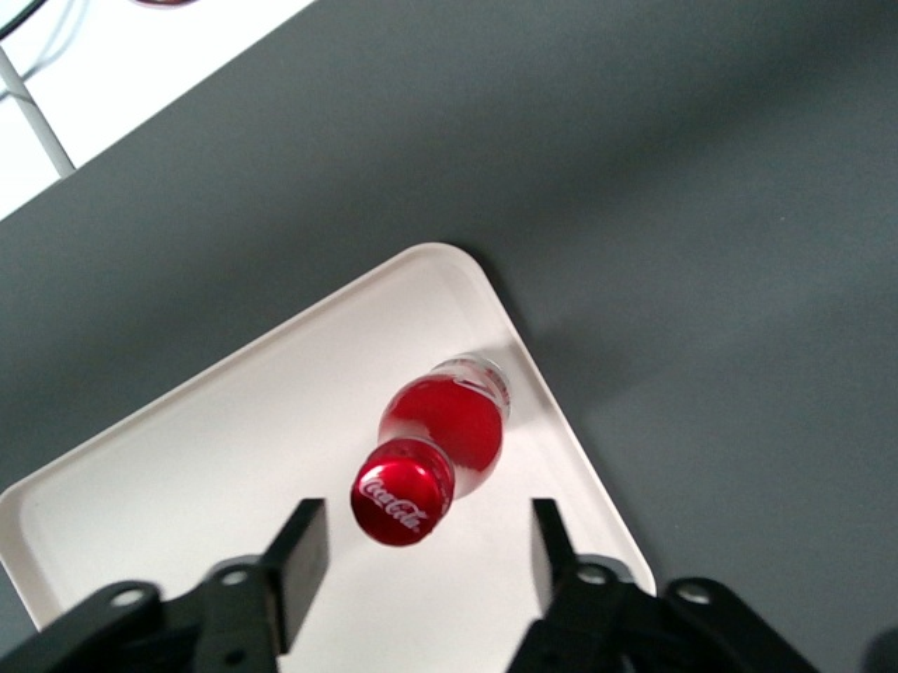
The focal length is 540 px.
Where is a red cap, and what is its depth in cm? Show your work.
Location: (403, 491)
Edges: (364, 530), (440, 454)
Size in pixels = sqrt((440 - 364)^2 + (530 - 454)^2) = 107 px
Actual size ≈ 3.2 cm
Depth = focal length * actual size / size in pixels = 540 * 3.2 / 107 = 16.1 cm
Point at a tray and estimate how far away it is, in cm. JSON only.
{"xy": [211, 463], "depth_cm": 34.6}
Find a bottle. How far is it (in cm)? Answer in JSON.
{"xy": [449, 428], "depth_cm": 21.0}
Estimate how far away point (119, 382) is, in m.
0.350
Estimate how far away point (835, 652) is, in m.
0.312
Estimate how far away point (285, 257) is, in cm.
33.6
